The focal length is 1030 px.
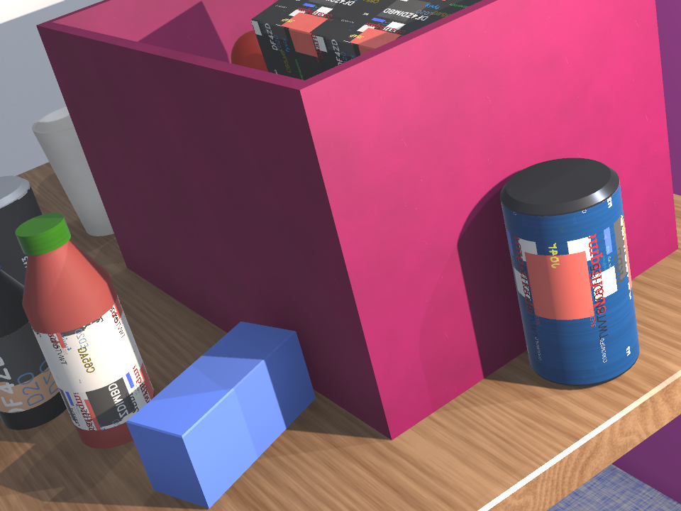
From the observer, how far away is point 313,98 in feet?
1.684

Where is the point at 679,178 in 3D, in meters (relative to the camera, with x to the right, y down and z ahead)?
(0.420, -0.096, 1.282)

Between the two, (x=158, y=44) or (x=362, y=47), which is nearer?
(x=362, y=47)

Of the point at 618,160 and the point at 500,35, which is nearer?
the point at 500,35

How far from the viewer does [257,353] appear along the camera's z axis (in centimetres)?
62.4

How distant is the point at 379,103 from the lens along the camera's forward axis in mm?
538

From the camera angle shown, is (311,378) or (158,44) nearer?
(311,378)

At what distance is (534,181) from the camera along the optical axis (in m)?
0.584

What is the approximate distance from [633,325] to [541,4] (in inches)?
7.58

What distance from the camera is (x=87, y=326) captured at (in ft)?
2.063

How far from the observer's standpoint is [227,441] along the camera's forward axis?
1.957 feet

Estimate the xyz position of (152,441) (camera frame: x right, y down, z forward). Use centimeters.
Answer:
(-10.7, 10.5, 58.7)

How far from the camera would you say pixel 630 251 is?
0.690 m

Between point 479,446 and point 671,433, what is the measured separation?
1.036 metres

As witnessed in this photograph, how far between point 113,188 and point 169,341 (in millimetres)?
142

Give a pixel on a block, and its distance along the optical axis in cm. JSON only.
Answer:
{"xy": [222, 412], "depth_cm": 59.1}

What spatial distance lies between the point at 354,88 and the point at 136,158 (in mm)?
275

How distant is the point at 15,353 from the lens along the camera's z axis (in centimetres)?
68.6
